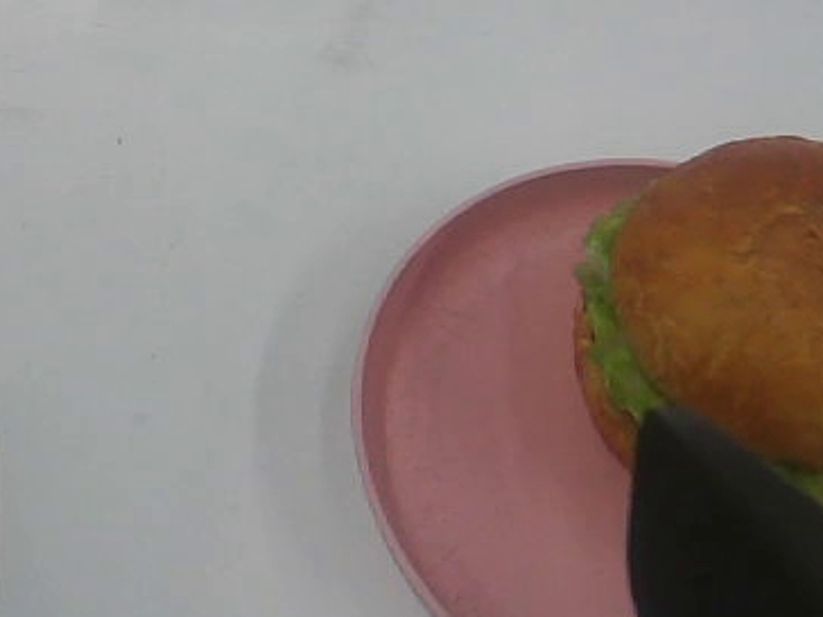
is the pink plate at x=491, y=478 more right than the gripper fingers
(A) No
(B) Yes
(B)

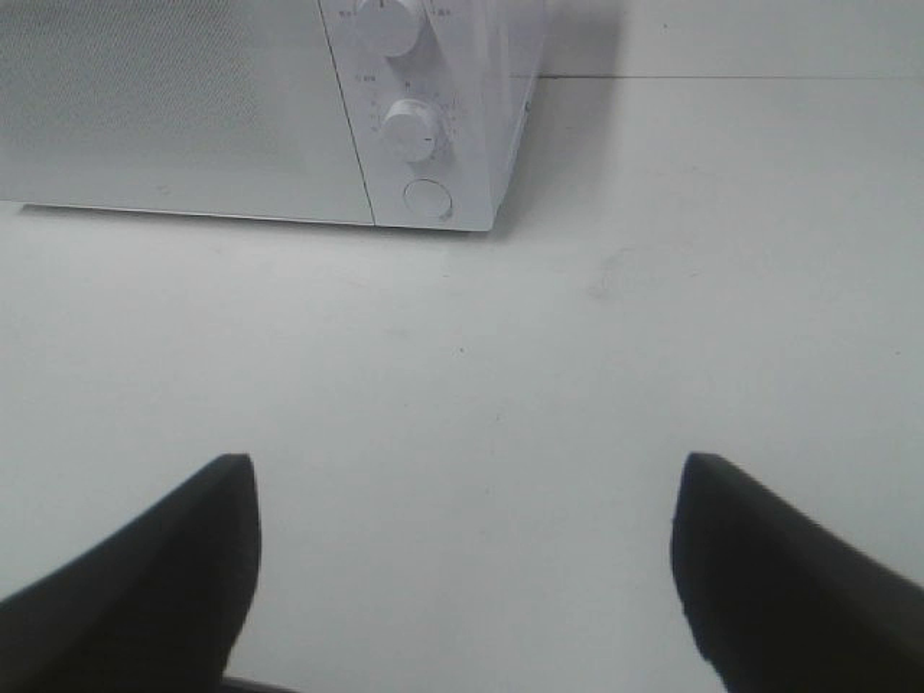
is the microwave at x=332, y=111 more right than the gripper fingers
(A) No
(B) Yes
(A)

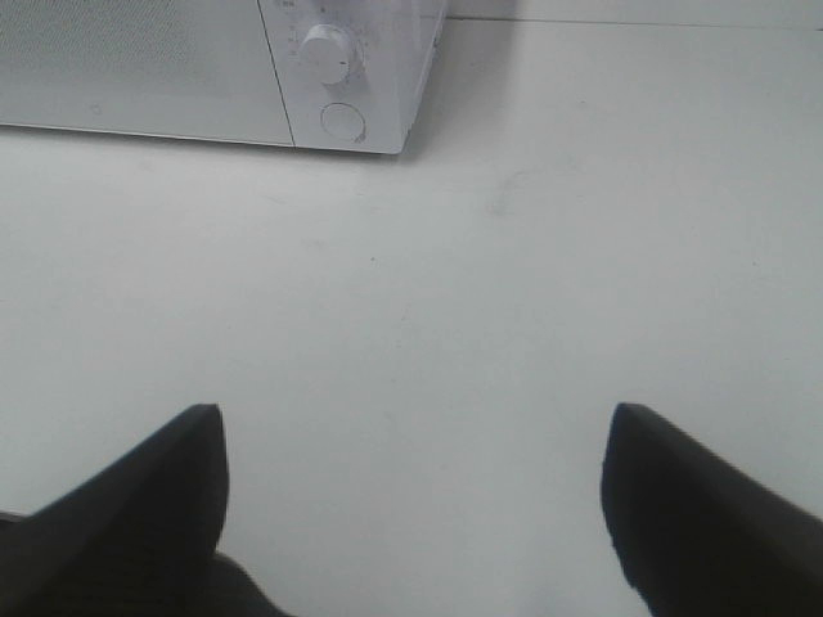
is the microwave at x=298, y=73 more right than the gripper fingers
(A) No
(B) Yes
(A)

